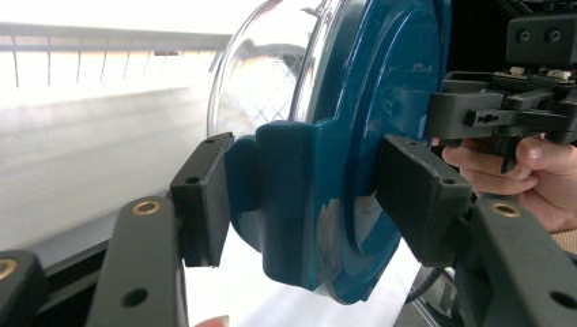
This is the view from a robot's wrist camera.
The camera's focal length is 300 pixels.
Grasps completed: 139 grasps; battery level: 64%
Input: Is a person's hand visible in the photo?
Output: Yes, part of a hand can be seen on the right side.
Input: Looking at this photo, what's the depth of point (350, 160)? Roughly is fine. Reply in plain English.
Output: Point (350, 160) sits about 0.10 m away.
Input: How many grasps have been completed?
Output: 139 grasps
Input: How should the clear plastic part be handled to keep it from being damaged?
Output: Grip it gently and avoid squeezing hard, since the clear plastic could crack or scratch.
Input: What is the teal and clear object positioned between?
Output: It is between the two dark jaws of the gripper.
